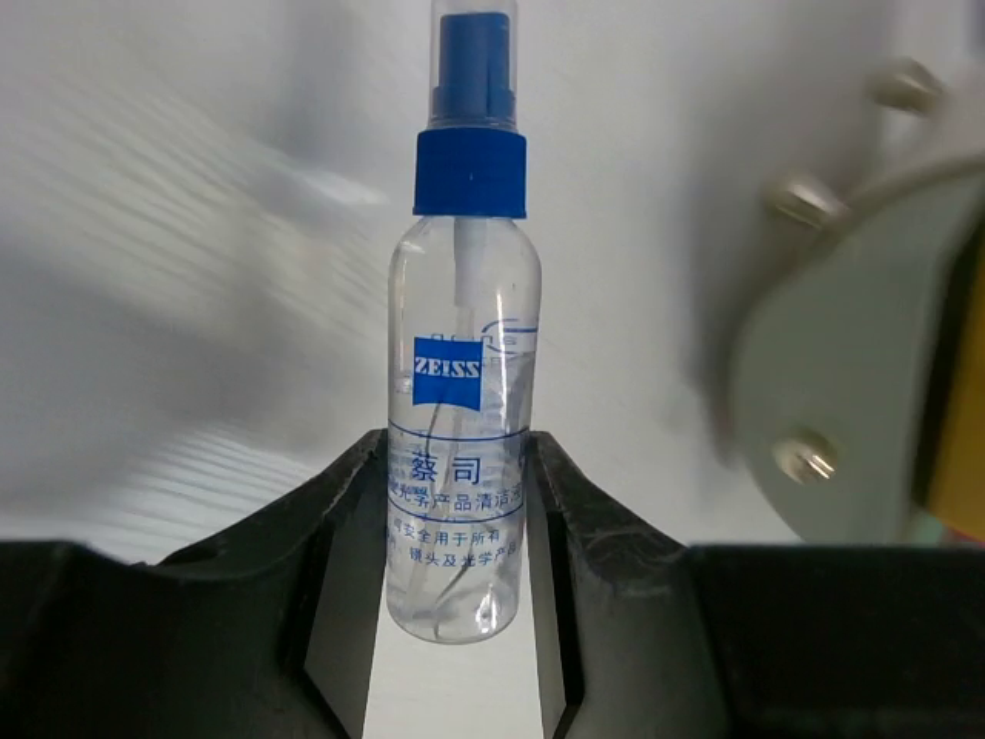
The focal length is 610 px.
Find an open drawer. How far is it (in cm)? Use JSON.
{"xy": [831, 370], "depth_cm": 26.2}
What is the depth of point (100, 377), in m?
0.127
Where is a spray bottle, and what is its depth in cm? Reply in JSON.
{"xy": [462, 308], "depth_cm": 11.4}
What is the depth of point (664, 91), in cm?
20.6
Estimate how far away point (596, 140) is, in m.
0.194
